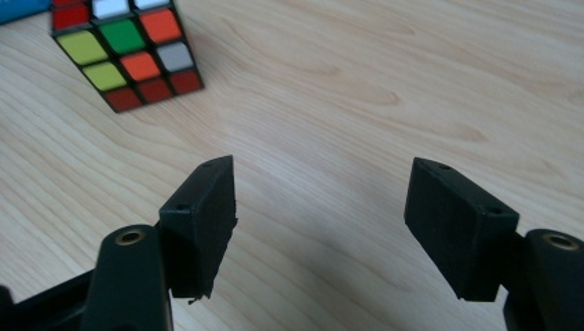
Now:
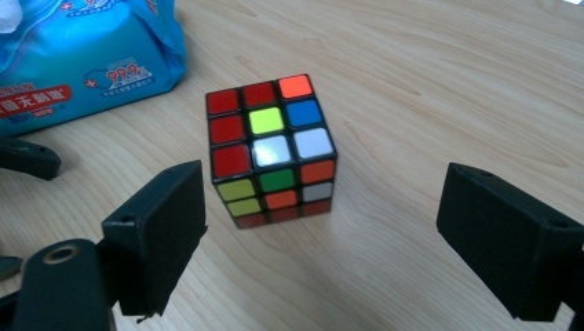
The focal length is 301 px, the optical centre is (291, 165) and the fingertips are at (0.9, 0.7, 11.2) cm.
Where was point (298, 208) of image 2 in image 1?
[166, 82]
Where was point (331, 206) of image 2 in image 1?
[203, 81]
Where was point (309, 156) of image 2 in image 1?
[144, 4]
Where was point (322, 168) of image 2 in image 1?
[165, 22]
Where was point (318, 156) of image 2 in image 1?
[154, 4]
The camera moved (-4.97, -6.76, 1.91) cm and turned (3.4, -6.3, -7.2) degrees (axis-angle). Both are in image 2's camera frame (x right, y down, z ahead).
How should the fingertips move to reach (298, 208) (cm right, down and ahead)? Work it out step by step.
Match in image 1: (166, 82)
Lens distortion: small
With the camera's turn undone = (166, 82) rotated by (-3.4, 6.3, 7.2) degrees = (214, 91)
Parallax in y = 91 − 208 = -117 px
Pixels from centre = 91 − 165 = -74 px
Depth = (focal length × move down − pixels from centre × move ahead) / parallax = (301 × (-6.76) − (-74) × 1.91) / (-117) = (-2034.76 − (-141.34)) / (-117) = -1893.42 / (-117) = 16.2 cm
Right of the camera = (x − centre x) × depth / focal length = (298 − 291) × 16.2 / 301 = 0.4 cm
Down from the camera = (y − centre y) × depth / focal length = (208 − 165) × 16.2 / 301 = 2.3 cm
From the fingertips = (right, down, depth) − fingertips = (0.4, 2.3, 16.2) − (0.9, 0.7, 11.2) = (-0.5, 1.6, 5.0) cm
Between the fingers? no
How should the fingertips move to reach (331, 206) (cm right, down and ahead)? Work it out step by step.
Match in image 1: (203, 81)
Lens distortion: small
With the camera's turn undone = (203, 81) rotated by (-3.4, 6.3, 7.2) degrees = (248, 94)
Parallax in y = 94 − 206 = -112 px
Pixels from centre = 94 − 165 = -71 px
Depth = (focal length × move down − pixels from centre × move ahead) / parallax = (301 × (-6.76) − (-71) × 1.91) / (-112) = (-2034.76 − (-135.61)) / (-112) = -1899.15 / (-112) = 17.0 cm
Right of the camera = (x − centre x) × depth / focal length = (331 − 291) × 17.0 / 301 = 2.3 cm
Down from the camera = (y − centre y) × depth / focal length = (206 − 165) × 17.0 / 301 = 2.3 cm
From the fingertips = (right, down, depth) − fingertips = (2.3, 2.3, 17.0) − (0.9, 0.7, 11.2) = (1.4, 1.6, 5.8) cm
Between the fingers? no
